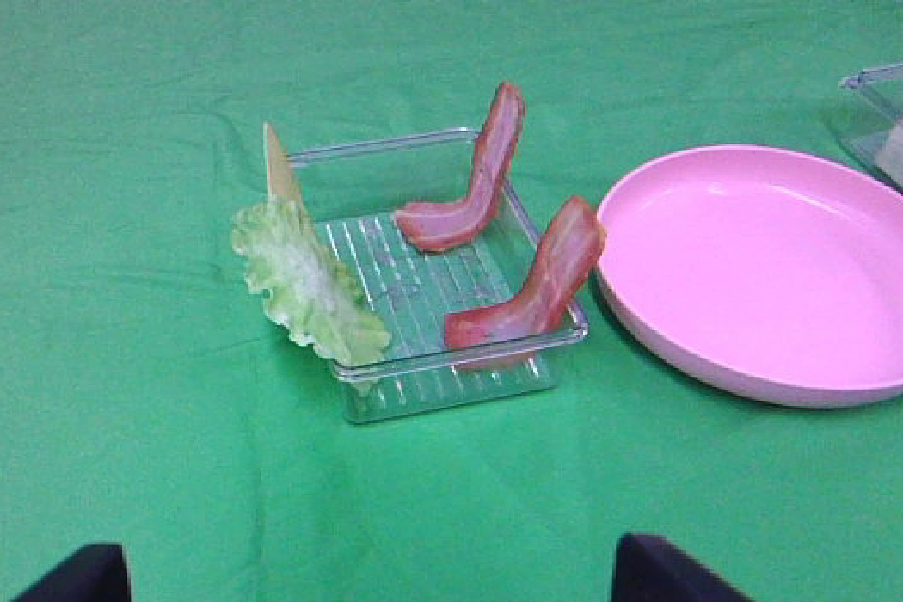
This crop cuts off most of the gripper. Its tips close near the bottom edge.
what's the side-to-side gap from the fingers to the lettuce at (313, 296)
In metres, please. No need to be exact.

left: 0.02

What's the along-axis gap between the gripper tips and the lettuce at (313, 296) in metres? No need to be exact. Digits only.

0.32

